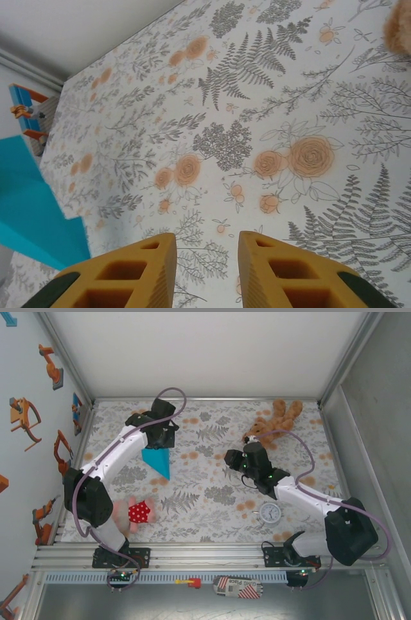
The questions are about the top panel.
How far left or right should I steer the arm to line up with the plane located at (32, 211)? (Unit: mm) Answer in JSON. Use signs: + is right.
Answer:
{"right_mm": -187}
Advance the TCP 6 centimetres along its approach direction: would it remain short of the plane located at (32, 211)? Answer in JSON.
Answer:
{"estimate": true}
